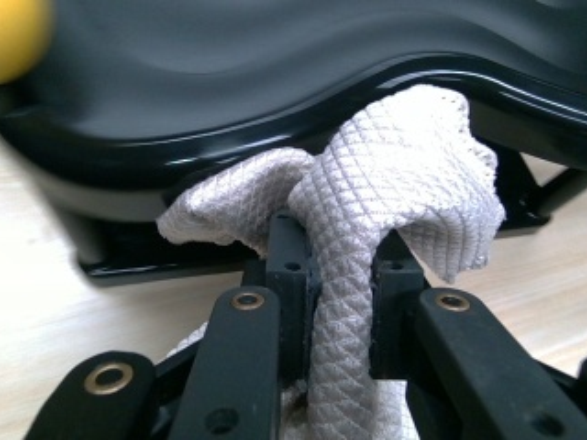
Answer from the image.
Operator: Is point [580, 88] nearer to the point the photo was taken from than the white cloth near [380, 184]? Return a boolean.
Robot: false
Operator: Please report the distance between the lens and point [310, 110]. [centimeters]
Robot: Roughly 11.2 cm from the viewpoint.
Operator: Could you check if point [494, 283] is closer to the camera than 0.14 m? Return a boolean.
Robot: false
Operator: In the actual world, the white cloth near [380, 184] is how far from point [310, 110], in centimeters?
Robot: About 3.9 cm.
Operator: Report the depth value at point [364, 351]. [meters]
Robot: Somewhere near 0.081 m.
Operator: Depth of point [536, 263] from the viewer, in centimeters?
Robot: Estimated at 24.1 cm.
